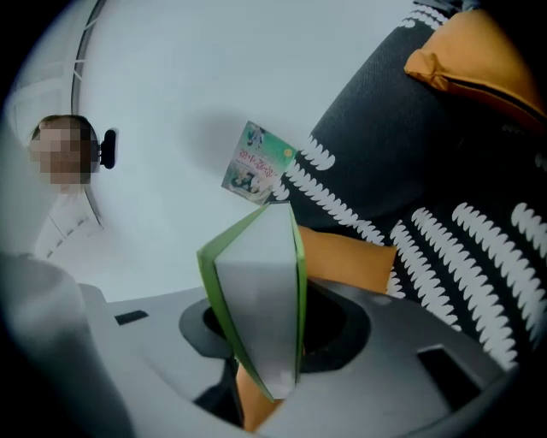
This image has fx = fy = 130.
The spot at (248, 301) to the spot at (334, 170), how far?
A: 52.6 cm
B: 14.4 cm
C: 27.5 cm
Answer: C
the depth at the spot at (334, 170)?
A: 79.6 cm
B: 37.0 cm
C: 25.3 cm
D: 54.3 cm
Answer: C
How distant is the spot at (208, 192) from the spot at (248, 298)?
A: 83.9 cm
B: 45.8 cm
Answer: B
depth of the spot at (248, 298)
A: 3.0 cm
B: 6.5 cm
Answer: B
I'd like the distance from the camera to the spot at (318, 205).
A: 29.5 cm
B: 45.7 cm
Answer: A
Depth-wise, the spot at (293, 188) or the spot at (208, 192): which comes first?
A: the spot at (208, 192)
B: the spot at (293, 188)
Answer: B
In terms of distance from the camera, does the spot at (248, 301) exceed the spot at (325, 216)?
A: No
B: Yes
Answer: A
Straight-line distance, the spot at (318, 205) to the spot at (325, 216)?
A: 3.1 cm
B: 5.9 cm
Answer: A
